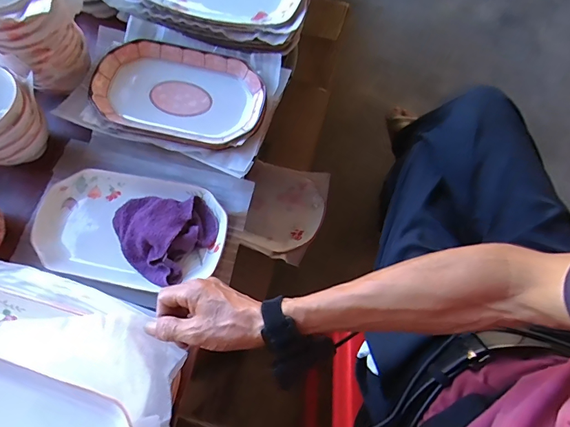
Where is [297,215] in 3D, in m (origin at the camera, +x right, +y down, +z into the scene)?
(0.026, 0.004, 0.835)

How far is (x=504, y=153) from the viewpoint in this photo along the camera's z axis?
1.841ft

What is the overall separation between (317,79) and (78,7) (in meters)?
0.54

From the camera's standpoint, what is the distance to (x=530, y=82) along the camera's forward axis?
1386 millimetres

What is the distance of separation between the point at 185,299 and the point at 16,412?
18.9 centimetres

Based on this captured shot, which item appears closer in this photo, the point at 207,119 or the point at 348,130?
the point at 207,119

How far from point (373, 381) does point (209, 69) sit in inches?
21.31

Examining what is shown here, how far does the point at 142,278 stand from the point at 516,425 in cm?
49.3

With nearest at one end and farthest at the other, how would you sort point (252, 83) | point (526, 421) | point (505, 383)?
point (526, 421) < point (505, 383) < point (252, 83)

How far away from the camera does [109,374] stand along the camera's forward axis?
15.20 inches

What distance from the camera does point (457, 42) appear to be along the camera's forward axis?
1.28 m

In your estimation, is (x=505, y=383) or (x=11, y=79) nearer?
(x=505, y=383)

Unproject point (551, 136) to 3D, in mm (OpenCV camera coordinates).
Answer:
(923, -266, 1352)

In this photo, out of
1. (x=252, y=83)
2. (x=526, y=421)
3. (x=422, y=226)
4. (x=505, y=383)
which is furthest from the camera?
(x=252, y=83)

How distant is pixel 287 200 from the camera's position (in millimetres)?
846

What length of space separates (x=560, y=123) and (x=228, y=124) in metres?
1.29

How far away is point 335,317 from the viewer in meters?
0.38

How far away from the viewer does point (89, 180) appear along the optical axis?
0.64 metres

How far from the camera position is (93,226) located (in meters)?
0.63

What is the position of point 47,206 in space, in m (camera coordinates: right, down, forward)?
(-0.377, -0.012, 0.620)

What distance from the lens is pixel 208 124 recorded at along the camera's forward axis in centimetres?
64.2

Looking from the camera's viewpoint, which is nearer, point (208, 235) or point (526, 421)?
point (526, 421)

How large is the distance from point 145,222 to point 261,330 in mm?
283
